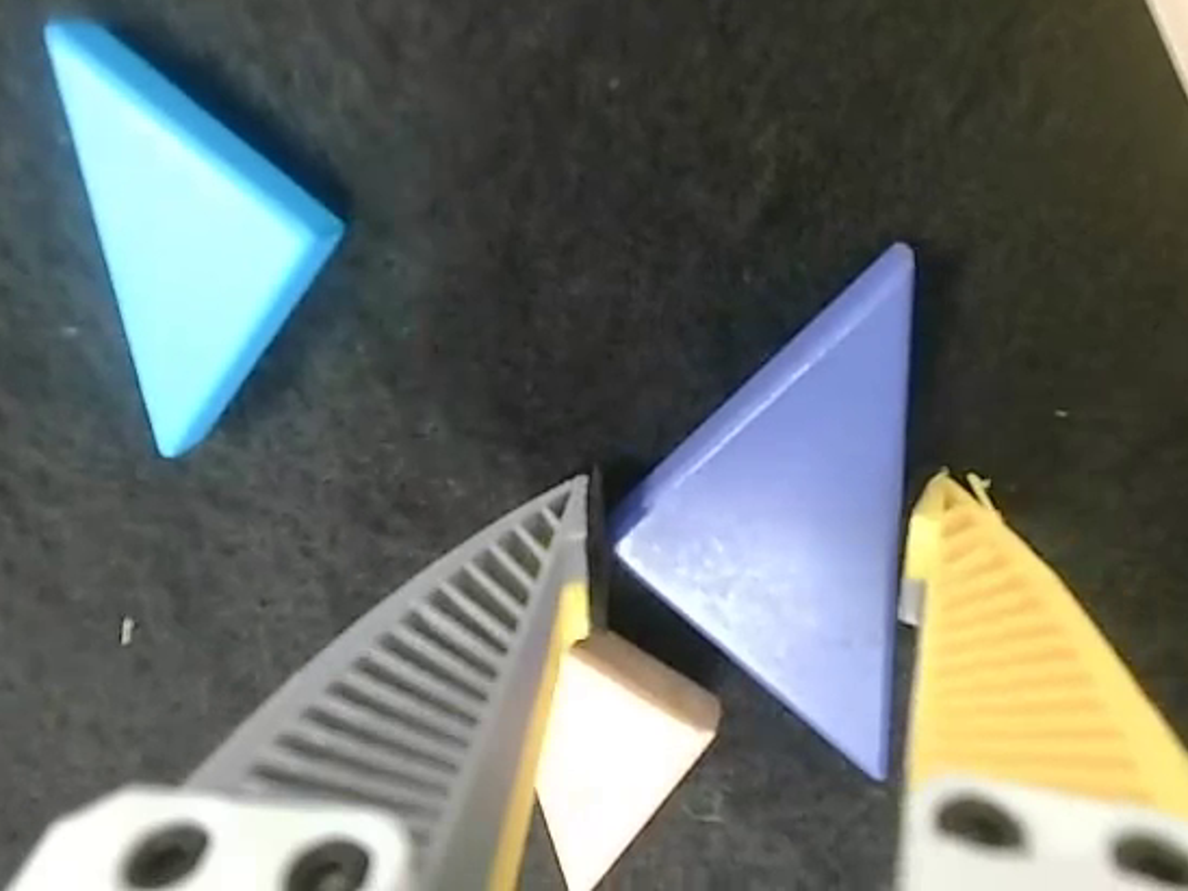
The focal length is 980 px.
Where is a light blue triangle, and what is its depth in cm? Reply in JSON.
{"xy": [198, 241], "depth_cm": 10.1}
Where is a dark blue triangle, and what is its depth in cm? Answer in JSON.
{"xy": [792, 525], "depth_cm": 10.6}
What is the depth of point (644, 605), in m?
0.121
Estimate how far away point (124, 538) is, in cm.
12.4
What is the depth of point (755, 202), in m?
0.104
